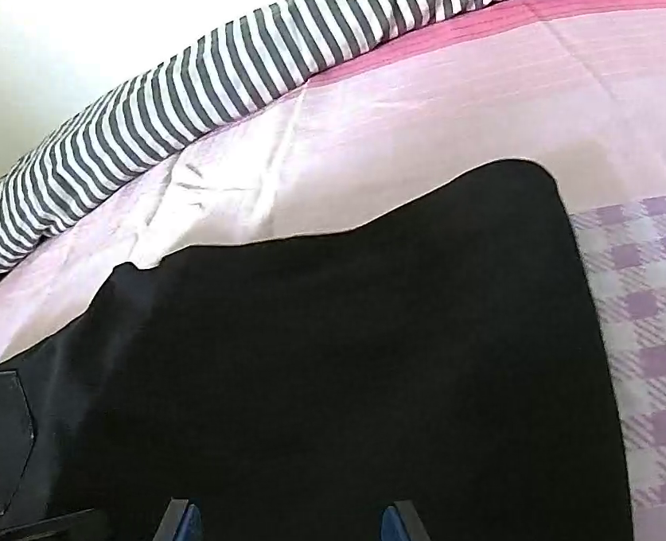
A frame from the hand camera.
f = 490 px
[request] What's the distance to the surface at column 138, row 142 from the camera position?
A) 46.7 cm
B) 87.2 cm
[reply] A
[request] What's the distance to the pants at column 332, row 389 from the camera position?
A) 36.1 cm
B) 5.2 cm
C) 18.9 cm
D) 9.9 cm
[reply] C
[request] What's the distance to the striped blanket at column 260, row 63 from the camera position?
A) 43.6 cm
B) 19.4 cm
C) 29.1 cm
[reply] A
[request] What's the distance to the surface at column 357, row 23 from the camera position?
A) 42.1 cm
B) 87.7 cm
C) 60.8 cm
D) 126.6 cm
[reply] A
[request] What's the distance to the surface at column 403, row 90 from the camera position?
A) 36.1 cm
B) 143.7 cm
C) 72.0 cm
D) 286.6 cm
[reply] A
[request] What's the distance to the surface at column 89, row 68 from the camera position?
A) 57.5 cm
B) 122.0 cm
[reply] A
